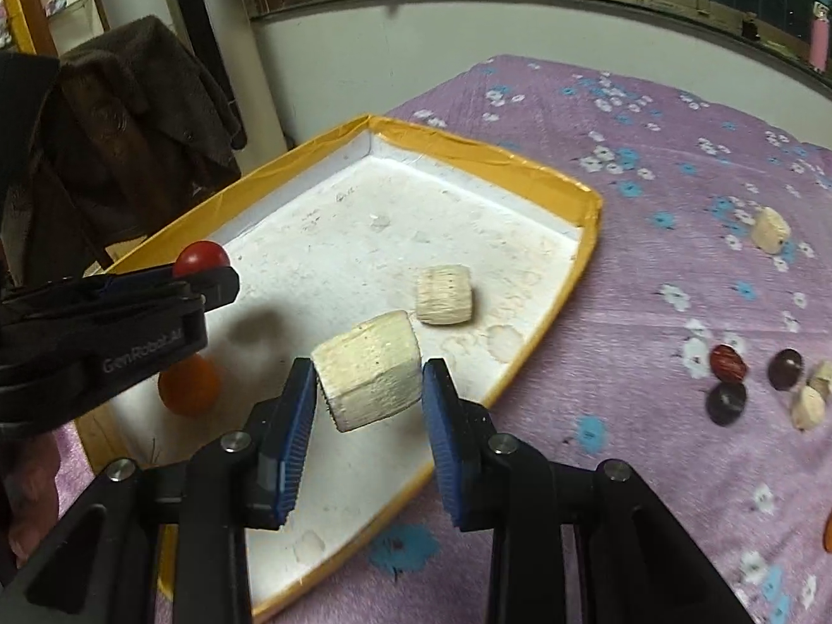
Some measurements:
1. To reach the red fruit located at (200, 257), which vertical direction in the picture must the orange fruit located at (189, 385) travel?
up
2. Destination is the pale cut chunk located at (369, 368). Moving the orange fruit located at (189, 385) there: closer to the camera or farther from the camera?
closer
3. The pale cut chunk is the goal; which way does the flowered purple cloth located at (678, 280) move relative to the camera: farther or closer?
closer
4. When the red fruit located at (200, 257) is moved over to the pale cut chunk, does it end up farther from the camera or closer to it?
closer
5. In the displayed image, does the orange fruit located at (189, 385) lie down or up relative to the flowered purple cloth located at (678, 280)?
down
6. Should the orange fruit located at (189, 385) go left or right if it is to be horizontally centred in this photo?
right
